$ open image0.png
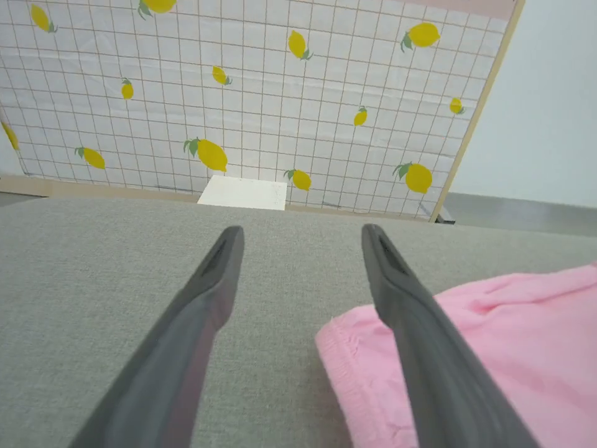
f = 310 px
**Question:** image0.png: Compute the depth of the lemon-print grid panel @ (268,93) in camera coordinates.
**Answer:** 73.2 centimetres

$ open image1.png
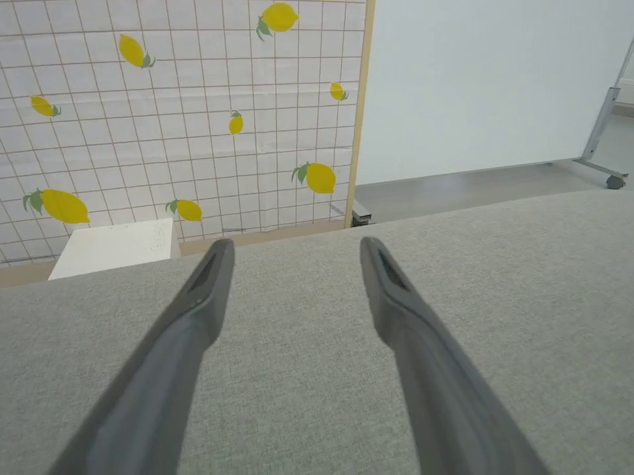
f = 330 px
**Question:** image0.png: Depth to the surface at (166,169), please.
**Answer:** 85.4 centimetres

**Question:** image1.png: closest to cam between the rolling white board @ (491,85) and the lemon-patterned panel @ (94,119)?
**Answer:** the lemon-patterned panel

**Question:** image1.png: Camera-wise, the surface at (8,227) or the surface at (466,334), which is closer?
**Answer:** the surface at (466,334)

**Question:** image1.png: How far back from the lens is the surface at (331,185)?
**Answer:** 84.1 centimetres

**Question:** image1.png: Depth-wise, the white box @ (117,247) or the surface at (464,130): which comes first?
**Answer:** the white box @ (117,247)

